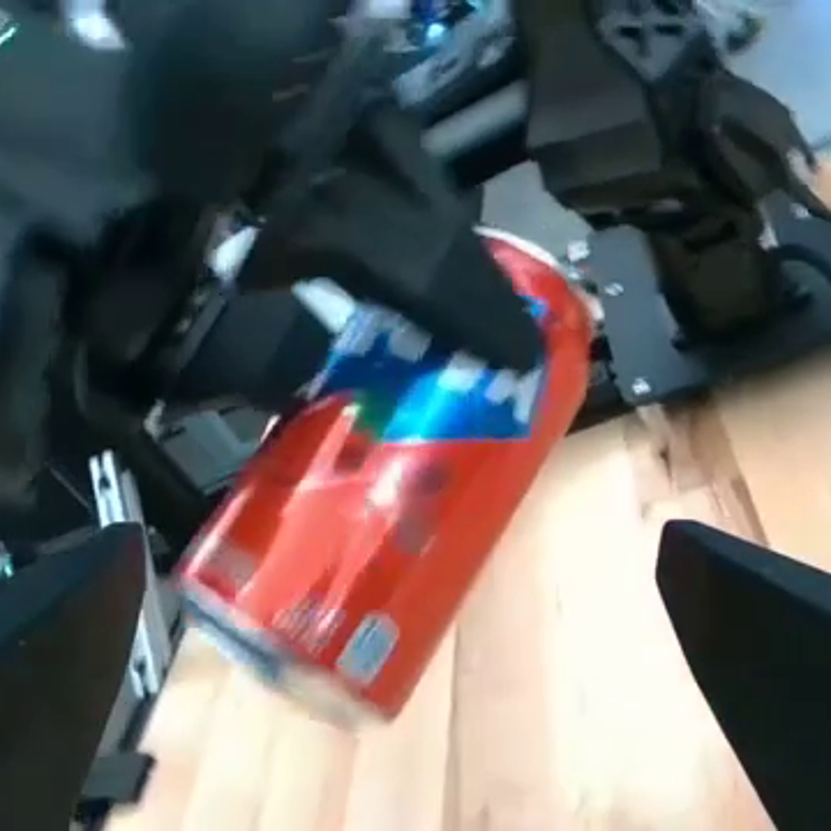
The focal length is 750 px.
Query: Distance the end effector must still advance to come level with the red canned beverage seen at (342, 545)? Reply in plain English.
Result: Looking down the gripper's axis, the fingertips are behind the red canned beverage by 4.5 cm.
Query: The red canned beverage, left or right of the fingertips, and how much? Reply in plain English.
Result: The left/right gap between the gripper fingers and the red canned beverage measures 1.0 cm to the left.
